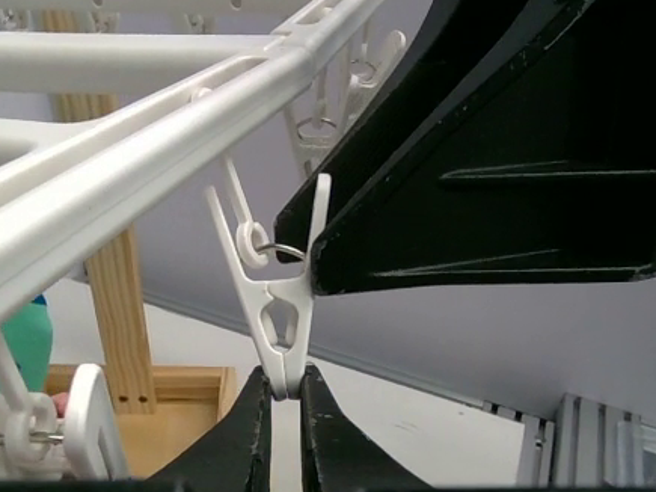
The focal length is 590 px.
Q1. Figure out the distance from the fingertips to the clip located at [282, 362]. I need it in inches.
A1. roughly 0.4 in

